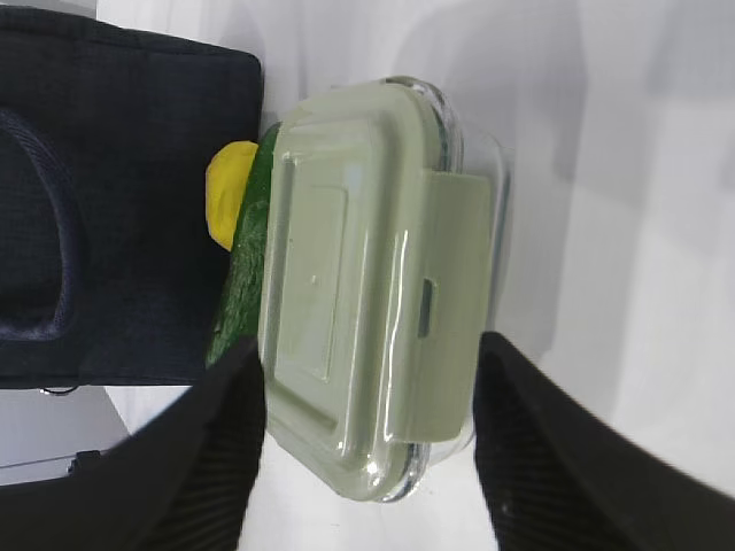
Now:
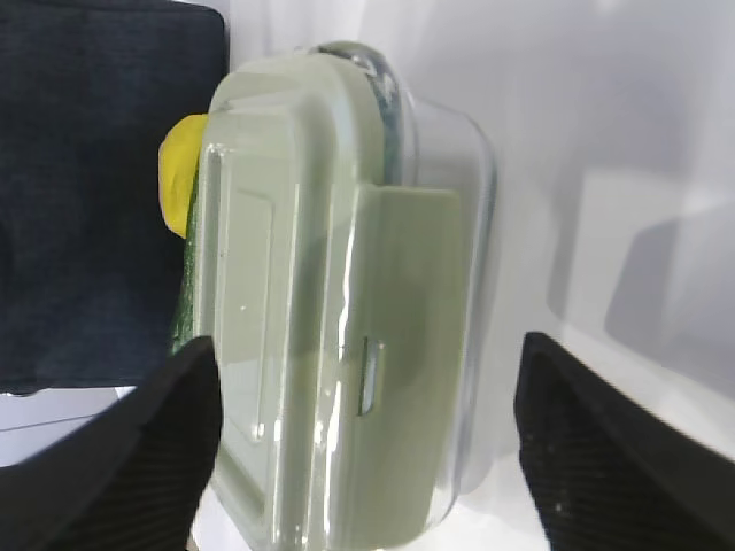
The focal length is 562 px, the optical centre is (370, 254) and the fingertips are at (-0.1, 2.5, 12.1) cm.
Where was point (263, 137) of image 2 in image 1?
[341, 142]
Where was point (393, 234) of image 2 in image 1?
[446, 207]
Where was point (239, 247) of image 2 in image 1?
[310, 230]
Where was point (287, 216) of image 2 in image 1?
[363, 199]
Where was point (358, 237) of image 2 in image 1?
[423, 207]
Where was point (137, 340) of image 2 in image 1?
[172, 341]
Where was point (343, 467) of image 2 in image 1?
[407, 373]
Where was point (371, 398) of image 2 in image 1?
[428, 324]
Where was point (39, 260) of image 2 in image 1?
[97, 263]
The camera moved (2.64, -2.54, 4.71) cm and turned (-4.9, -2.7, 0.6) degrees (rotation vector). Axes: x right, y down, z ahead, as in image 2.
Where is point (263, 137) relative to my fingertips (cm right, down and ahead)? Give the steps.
In image 1: (341, 142)
Lens distortion: small
Corrected for the turn = (341, 142) rotated by (4.9, 2.7, -0.6) degrees = (366, 91)
Shift in x = 366 - 263 = 103 px
Pixels from centre = 366 - 370 = -4 px
Depth = (focal length × move right - pixels from centre × move ahead) / shift = (562 × 2.64 - (-4) × 4.71) / 103 = (1483.68 - (-18.84)) / 103 = 1502.52 / 103 = 14.6 cm
Right of the camera = (x - centre x) × depth / focal length = (263 - 370) × 14.6 / 562 = -2.8 cm
Down from the camera = (y - centre y) × depth / focal length = (137 - 254) × 14.6 / 562 = -3.0 cm
From the fingertips = (right, down, depth) - fingertips = (-2.8, -3.0, 14.6) - (-0.1, 2.5, 12.1) = (-2.7, -5.5, 2.5) cm
If I closed now, would that point be between the fingertips? no
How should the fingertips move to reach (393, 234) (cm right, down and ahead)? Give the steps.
In image 1: (446, 207)
Lens distortion: small
Corrected for the turn = (446, 207) rotated by (4.9, 2.7, -0.6) degrees = (473, 157)
Shift in x = 473 - 393 = 80 px
Pixels from centre = 473 - 370 = 103 px
Depth = (focal length × move right - pixels from centre × move ahead) / shift = (562 × 2.64 - 103 × 4.71) / 80 = (1483.68 - 485.13) / 80 = 998.55 / 80 = 12.5 cm
Right of the camera = (x - centre x) × depth / focal length = (393 - 370) × 12.5 / 562 = 0.5 cm
Down from the camera = (y - centre y) × depth / focal length = (234 - 254) × 12.5 / 562 = -0.4 cm
From the fingertips = (right, down, depth) - fingertips = (0.5, -0.4, 12.5) - (-0.1, 2.5, 12.1) = (0.6, -2.9, 0.4) cm
If I closed now, would that point be between the fingertips? no
